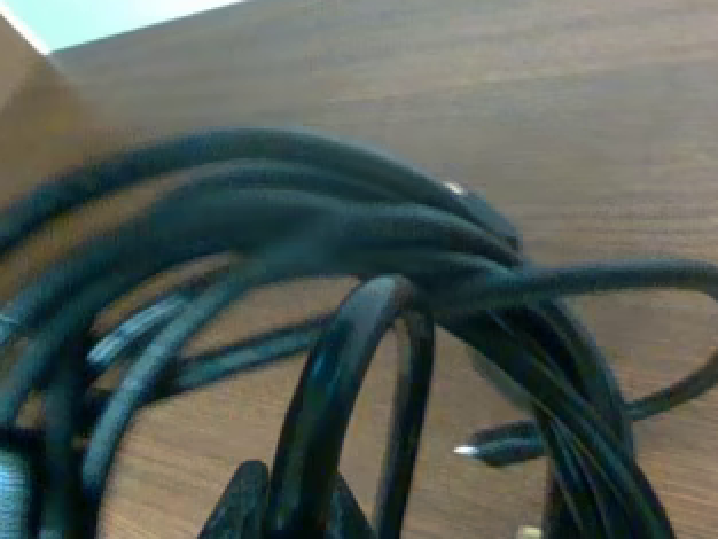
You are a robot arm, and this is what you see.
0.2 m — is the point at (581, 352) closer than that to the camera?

yes

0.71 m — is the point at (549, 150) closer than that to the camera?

yes

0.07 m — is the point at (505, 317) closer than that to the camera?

no

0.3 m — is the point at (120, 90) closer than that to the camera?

no

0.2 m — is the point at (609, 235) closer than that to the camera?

no

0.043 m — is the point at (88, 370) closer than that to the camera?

no

